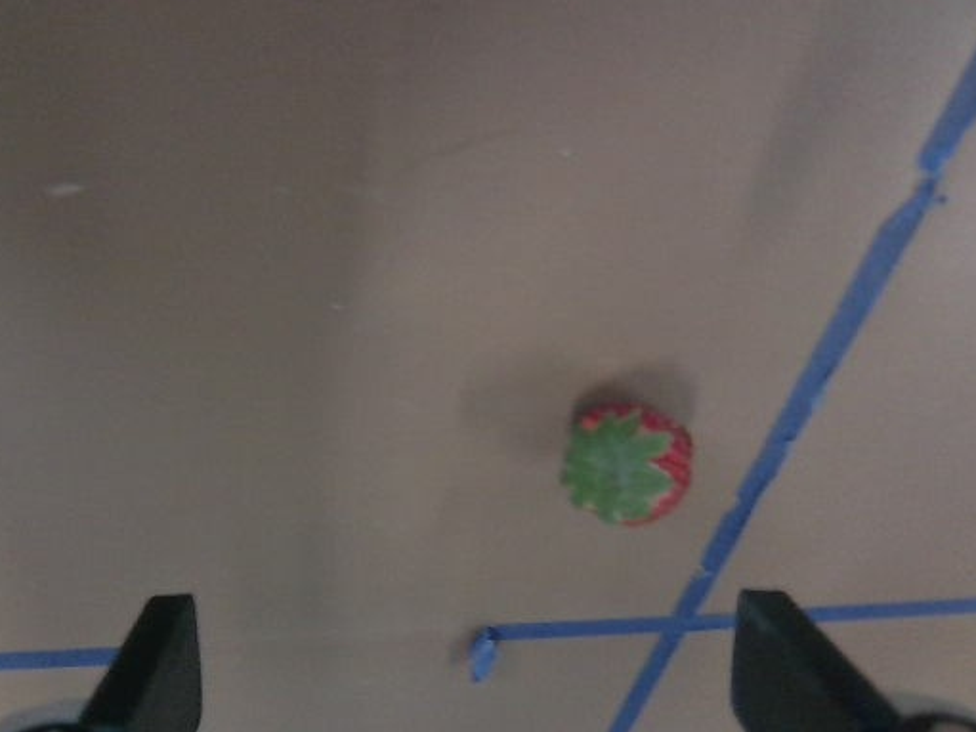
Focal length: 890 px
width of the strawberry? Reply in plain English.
3.0 centimeters, roughly.
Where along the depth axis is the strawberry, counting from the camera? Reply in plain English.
Somewhere near 21.5 centimeters.
